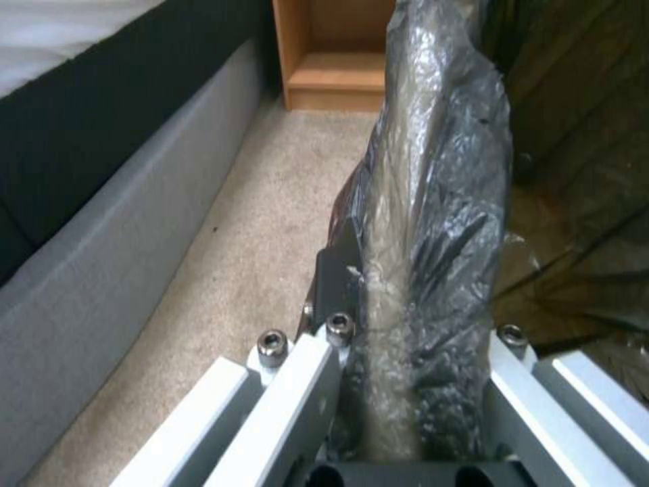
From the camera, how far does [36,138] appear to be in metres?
0.39

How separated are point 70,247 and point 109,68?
194 millimetres

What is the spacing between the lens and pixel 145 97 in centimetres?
53.1

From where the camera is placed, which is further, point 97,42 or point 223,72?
point 223,72

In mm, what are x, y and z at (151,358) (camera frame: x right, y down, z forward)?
(-280, 138, 531)

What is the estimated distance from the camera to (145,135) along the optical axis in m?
0.55

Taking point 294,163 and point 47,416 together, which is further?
point 294,163

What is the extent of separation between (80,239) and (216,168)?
1.155 ft

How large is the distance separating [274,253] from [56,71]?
0.38 meters

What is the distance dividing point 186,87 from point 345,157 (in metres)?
0.38

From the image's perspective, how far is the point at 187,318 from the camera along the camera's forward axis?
0.57 metres

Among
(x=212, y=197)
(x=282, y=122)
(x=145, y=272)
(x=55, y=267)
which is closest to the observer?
(x=55, y=267)

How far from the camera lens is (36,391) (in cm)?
41.9

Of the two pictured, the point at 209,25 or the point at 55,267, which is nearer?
the point at 55,267

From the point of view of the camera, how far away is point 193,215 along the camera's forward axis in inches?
26.87

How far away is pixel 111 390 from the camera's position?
1.660ft

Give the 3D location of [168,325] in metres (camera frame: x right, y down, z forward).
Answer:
(-0.269, 0.103, 0.569)

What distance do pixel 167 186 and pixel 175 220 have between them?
5.6 cm

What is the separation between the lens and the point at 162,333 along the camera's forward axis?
55.8cm

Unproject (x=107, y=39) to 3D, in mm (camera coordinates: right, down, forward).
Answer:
(-297, -213, 448)

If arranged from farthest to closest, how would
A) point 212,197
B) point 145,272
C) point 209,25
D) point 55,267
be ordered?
point 212,197
point 209,25
point 145,272
point 55,267

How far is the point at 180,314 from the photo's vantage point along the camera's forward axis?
580mm

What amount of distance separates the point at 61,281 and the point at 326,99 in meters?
0.75
